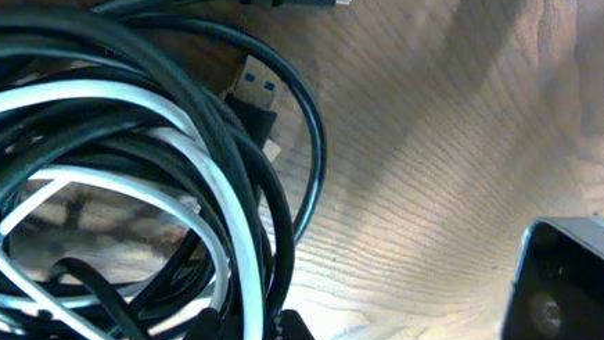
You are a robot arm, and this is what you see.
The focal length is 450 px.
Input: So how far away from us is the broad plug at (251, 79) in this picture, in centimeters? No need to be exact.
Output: 13 cm.
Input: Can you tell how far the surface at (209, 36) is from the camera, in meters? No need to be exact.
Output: 0.11 m.
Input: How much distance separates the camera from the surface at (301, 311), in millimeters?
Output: 263 mm.
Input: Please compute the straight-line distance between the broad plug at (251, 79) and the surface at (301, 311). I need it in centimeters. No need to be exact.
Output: 18 cm.
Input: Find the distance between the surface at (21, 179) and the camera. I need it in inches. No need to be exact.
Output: 3 in.
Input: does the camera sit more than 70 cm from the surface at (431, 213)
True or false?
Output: False.
